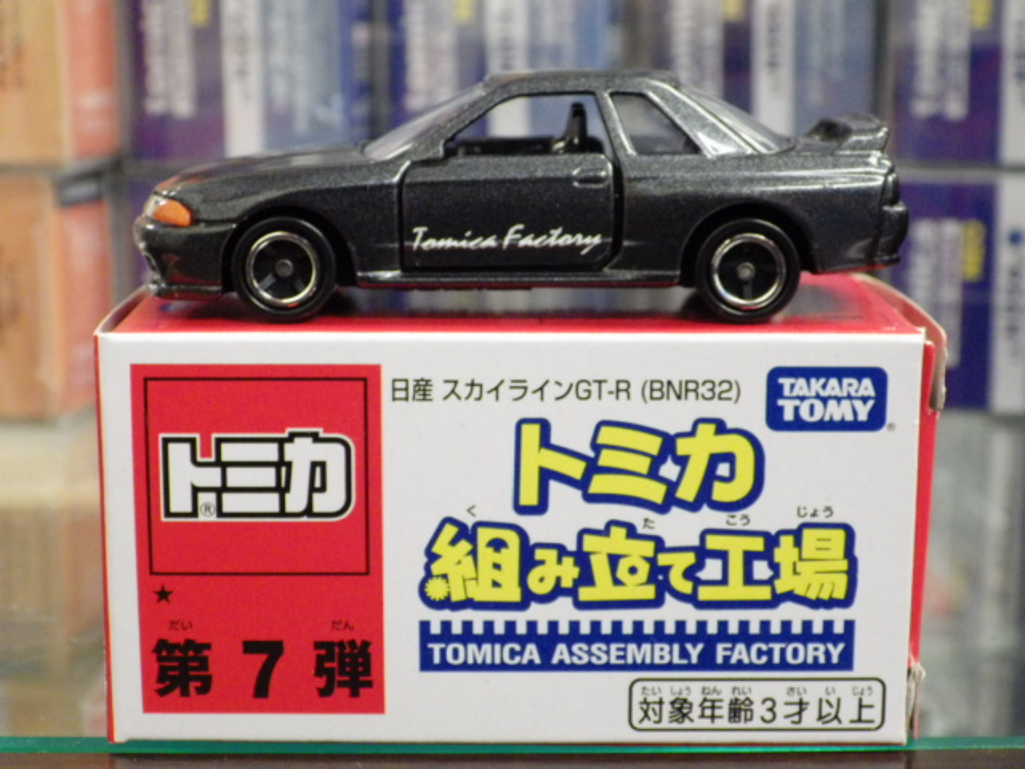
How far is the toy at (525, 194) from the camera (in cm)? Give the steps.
Opposite edges: (148, 199), (908, 209)
Physical span ≈ 7.8 cm
Span in the image = √((908 − 148)² + (209 − 199)²) = 760 px
Focal length ≈ 2100 px
Depth = focal length × physical span / span in the image = 2100 × 7.8 / 760 = 21.6 cm
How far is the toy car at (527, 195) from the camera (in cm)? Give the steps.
Opposite edges: (148, 195), (907, 205)
Physical span ≈ 7.8 cm
Span in the image = √((907 − 148)² + (205 − 195)²) = 759 px
Depth = focal length × physical span / span in the image = 2100 × 7.8 / 759 = 21.6 cm
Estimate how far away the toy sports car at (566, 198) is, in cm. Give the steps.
Opposite edges: (143, 208), (908, 208)
Physical span ≈ 7.9 cm
Span in the image = 908 − 143 = 765 px
Depth = focal length × physical span / span in the image = 2100 × 7.9 / 765 = 21.7 cm
